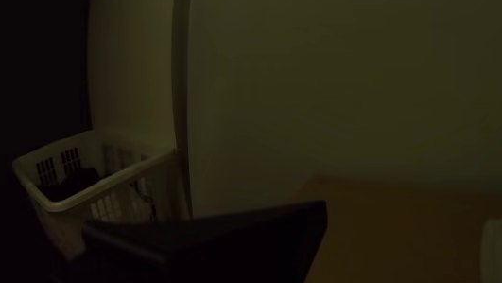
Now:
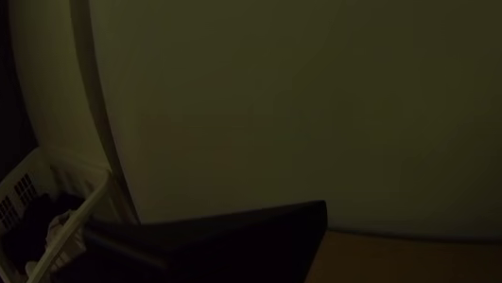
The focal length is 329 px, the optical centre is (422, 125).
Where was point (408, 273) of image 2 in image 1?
[448, 200]
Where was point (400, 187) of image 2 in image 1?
[442, 134]
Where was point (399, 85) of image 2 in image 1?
[444, 49]
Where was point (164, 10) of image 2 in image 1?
out of view
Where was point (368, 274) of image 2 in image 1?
[413, 199]
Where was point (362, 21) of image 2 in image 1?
[421, 6]
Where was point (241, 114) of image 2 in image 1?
[324, 73]
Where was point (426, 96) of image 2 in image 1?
[462, 57]
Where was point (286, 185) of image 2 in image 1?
[350, 134]
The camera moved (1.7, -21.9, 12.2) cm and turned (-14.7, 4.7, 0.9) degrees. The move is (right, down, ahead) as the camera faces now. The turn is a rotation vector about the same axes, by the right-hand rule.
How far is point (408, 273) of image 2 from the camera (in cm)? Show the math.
In image 1: (448, 200)
Lens distortion: too large to triangulate
Estimated depth ≈ 41.9 cm
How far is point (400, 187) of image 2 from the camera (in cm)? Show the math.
In image 1: (442, 134)
Lens distortion: small
Without the rotation = (442, 134) rotated by (14.7, -4.7, -0.9) degrees = (414, 48)
Shift in y = 48 - 187 = -139 px
Pixels from centre = 48 - 125 = -77 px
Depth = (focal length × move down - pixels from centre × move ahead) / shift = (329 × (-21.9) - (-77) × 12.2) / (-139) = (-7205.1 - (-939.4)) / (-139) = -6265.7 / (-139) = 45.1 cm
